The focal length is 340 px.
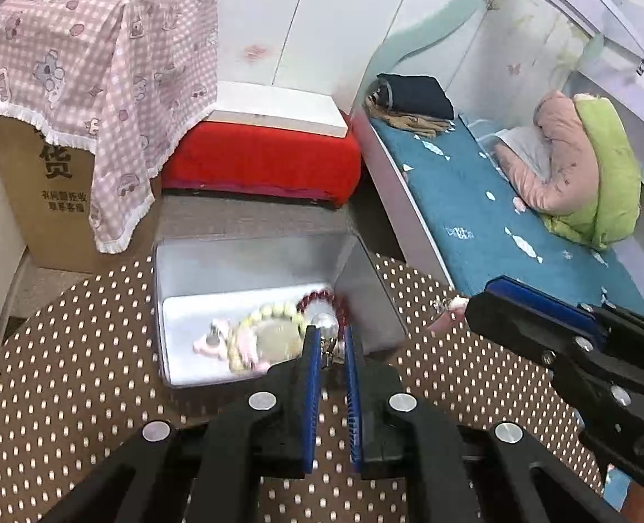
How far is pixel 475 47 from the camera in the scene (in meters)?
1.267

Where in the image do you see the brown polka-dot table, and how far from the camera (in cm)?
(72, 411), 16.8 cm

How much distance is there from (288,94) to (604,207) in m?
1.372

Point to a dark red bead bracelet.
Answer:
[327,296]

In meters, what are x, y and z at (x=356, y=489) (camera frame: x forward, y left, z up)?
(0.193, -0.021, -0.152)

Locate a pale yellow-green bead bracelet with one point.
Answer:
[272, 313]

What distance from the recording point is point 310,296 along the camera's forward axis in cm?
27.7

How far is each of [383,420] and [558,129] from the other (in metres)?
1.505

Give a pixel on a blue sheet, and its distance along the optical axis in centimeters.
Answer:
(473, 211), 103.5 centimeters

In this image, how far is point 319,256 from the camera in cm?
24.8

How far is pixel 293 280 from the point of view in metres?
0.261

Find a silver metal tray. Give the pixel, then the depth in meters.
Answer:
(245, 266), 0.235 meters

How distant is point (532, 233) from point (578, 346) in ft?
3.929

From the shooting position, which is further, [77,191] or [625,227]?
[625,227]

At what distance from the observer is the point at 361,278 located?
0.250 m

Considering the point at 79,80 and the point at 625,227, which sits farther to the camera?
the point at 625,227

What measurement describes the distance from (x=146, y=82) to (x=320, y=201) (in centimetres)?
99.0

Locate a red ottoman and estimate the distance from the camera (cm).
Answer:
[261,161], 122.3 cm

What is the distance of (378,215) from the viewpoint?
1577 mm

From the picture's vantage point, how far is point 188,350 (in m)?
0.224

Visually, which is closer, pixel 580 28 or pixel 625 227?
pixel 625 227

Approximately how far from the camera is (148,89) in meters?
0.642

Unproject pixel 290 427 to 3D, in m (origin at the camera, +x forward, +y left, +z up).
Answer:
(0.076, 0.008, -0.040)
